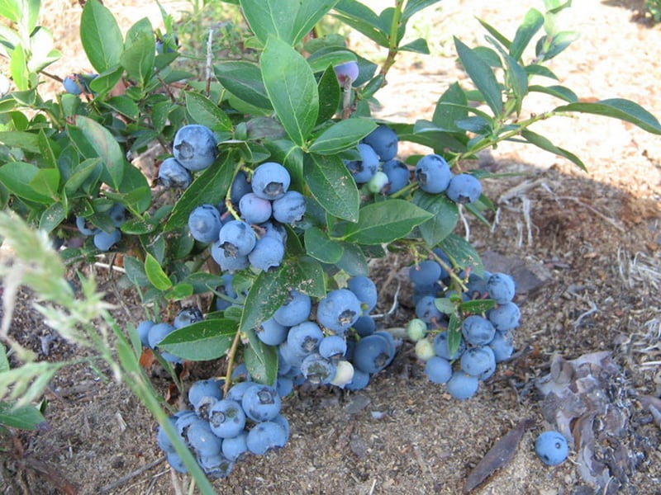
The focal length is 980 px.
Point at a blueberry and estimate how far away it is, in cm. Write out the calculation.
Pixel: (194, 147)
Edge pixels: (189, 124), (200, 169)
Span in pixels = sqrt((200 - 189)^2 + (169 - 124)^2) = 46 px
Actual span: about 1.7 cm
Depth = focal length * actual span / span in pixels = 980 * 1.7 / 46 = 36.2 cm
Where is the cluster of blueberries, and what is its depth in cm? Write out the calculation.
Pixel: (474, 328)
Edge pixels: (441, 252), (473, 394)
Span in pixels = sqrt((473 - 441)^2 + (394 - 252)^2) = 146 px
Actual span: about 6.4 cm
Depth = focal length * actual span / span in pixels = 980 * 6.4 / 146 = 43.0 cm
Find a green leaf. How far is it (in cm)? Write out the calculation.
Pixel: (290, 89)
Edge pixels: (274, 38), (304, 143)
Span in pixels = sqrt((304 - 274)^2 + (143 - 38)^2) = 109 px
Actual span: about 3.9 cm
Depth = focal length * actual span / span in pixels = 980 * 3.9 / 109 = 35.1 cm
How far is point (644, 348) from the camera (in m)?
0.508
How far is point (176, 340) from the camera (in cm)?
37.8
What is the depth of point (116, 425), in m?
0.464
